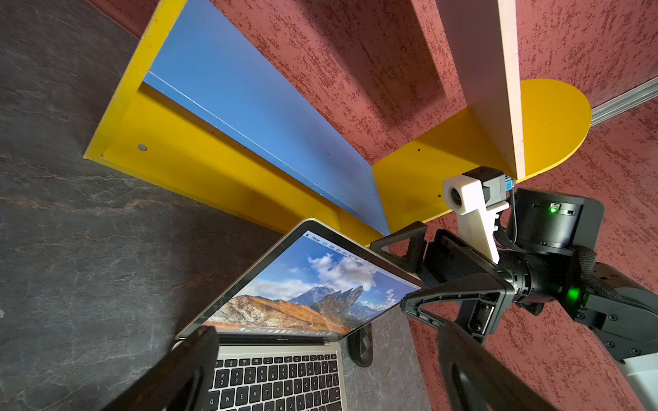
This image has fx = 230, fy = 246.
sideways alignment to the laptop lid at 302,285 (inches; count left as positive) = +1.1
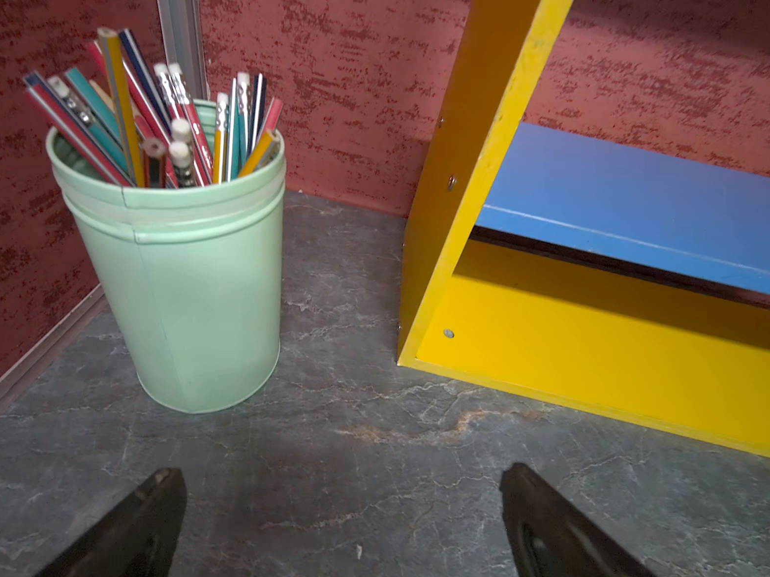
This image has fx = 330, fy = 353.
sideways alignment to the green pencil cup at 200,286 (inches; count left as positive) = +2.7
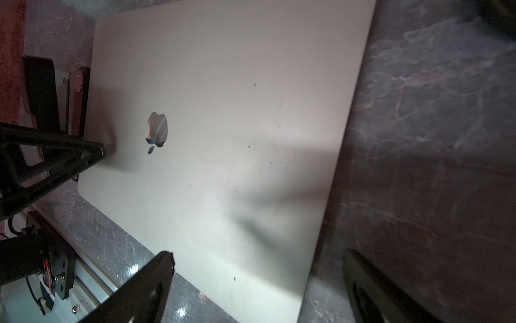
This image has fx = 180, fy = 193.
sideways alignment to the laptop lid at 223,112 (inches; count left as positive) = +1.0
